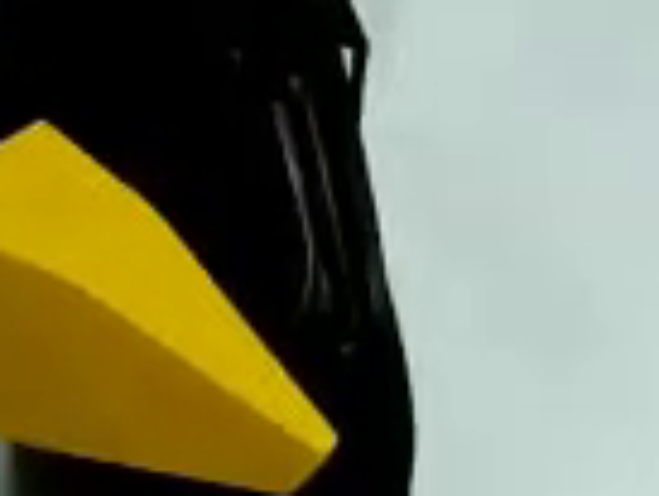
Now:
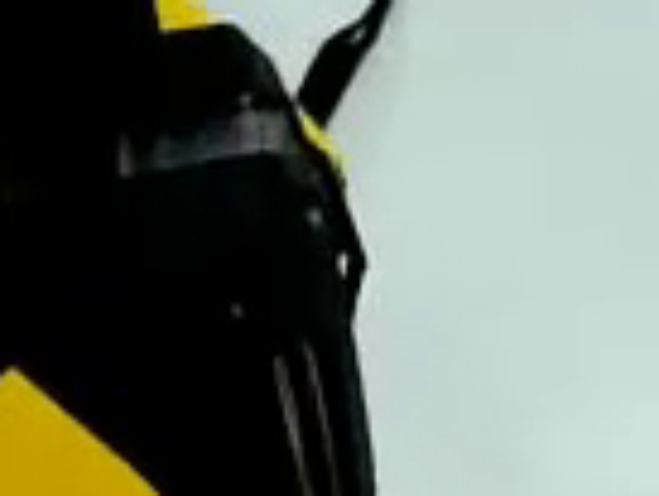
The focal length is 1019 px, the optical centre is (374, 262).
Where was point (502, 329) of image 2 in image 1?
[521, 172]
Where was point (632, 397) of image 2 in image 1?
[649, 229]
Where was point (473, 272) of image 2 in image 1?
[493, 122]
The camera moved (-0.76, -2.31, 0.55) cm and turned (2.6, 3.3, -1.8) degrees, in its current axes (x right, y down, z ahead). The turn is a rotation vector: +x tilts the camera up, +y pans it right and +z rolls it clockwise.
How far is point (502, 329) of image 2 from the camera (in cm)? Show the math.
Same point in image 1: (521, 172)
Lens distortion: small
Corrected for the turn = (521, 172) rotated by (-2.6, -3.3, 1.8) degrees = (463, 223)
Shift in y = 223 − 329 = -106 px
Pixels from centre = 223 − 262 = -39 px
Depth = (focal length × move down − pixels from centre × move ahead) / shift = (1019 × (-2.31) − (-39) × 0.55) / (-106) = (-2353.89 − (-21.45)) / (-106) = -2332.44 / (-106) = 22.0 cm
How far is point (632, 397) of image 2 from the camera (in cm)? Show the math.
Same point in image 1: (649, 229)
Lens distortion: too large to triangulate
Depth by eye ≈ 20.1 cm
